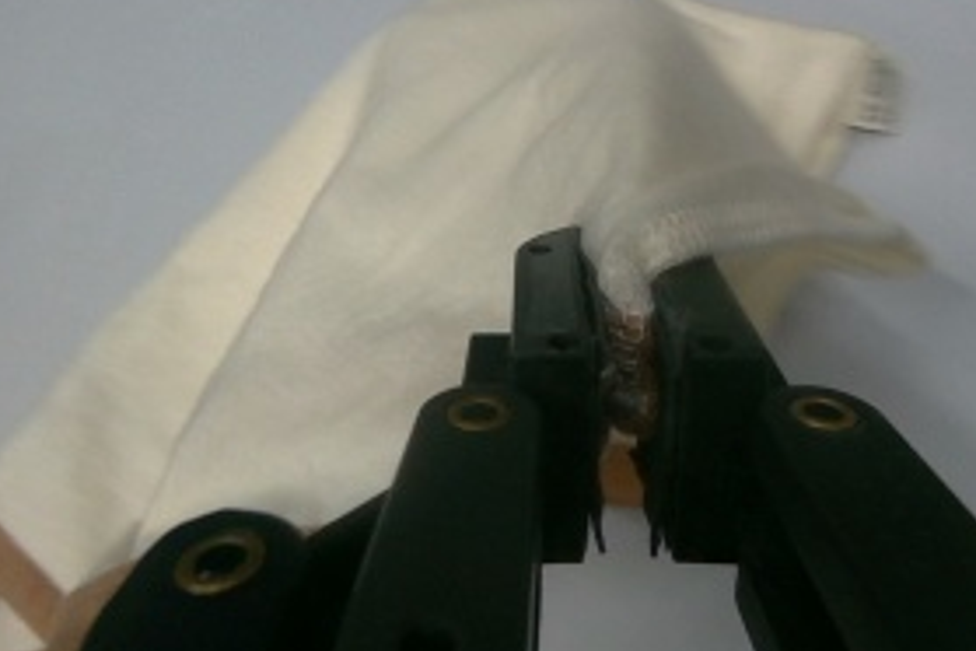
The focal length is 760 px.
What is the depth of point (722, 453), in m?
0.08
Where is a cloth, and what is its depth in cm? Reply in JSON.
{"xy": [267, 351], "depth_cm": 17.7}
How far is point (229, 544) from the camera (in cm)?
5.9
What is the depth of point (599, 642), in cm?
15.1
